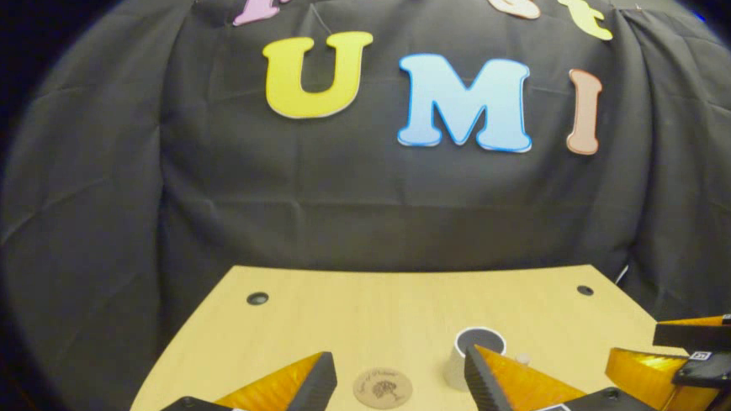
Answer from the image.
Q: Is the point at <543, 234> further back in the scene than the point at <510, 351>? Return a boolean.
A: true
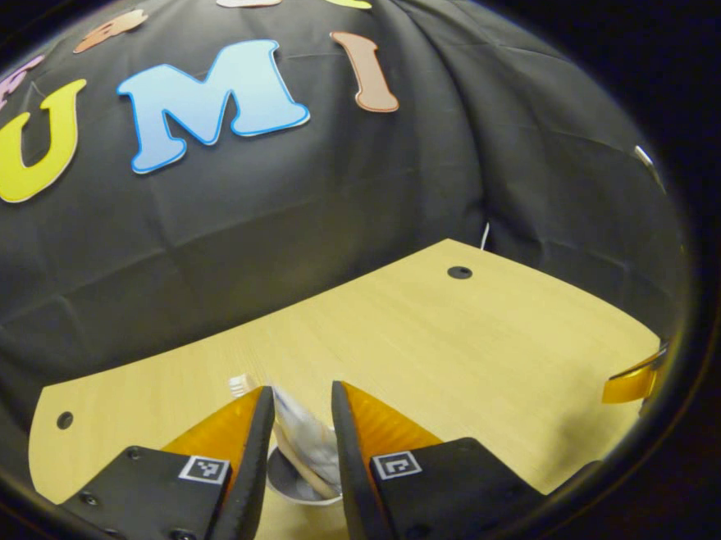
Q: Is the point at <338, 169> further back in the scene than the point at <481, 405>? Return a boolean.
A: true
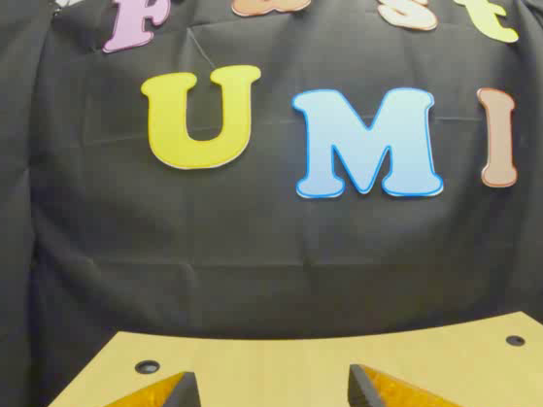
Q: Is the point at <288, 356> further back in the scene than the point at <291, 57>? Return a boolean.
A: false
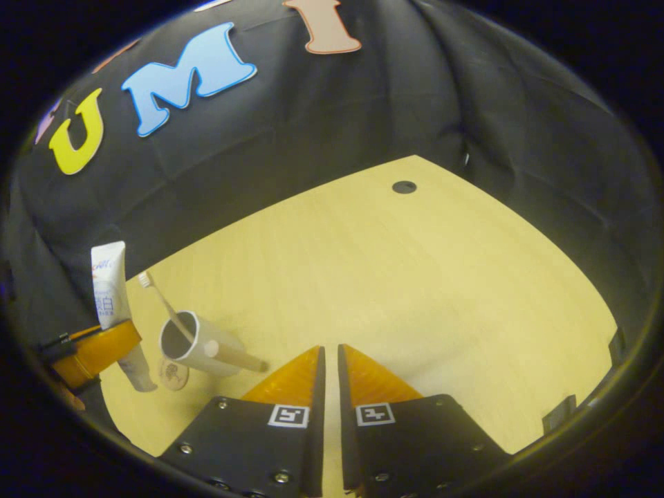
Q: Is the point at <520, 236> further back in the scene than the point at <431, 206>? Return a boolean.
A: false
